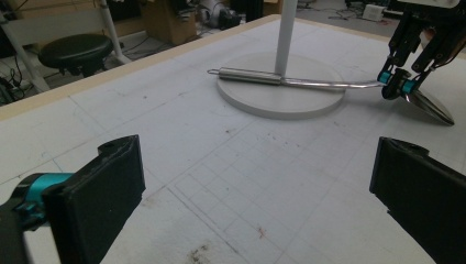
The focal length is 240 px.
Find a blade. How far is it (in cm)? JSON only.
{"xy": [422, 100], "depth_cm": 31.9}
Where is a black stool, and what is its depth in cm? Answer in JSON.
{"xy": [75, 53], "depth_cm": 103.1}
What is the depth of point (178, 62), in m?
0.48
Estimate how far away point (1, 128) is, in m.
0.32
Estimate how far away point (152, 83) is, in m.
0.41
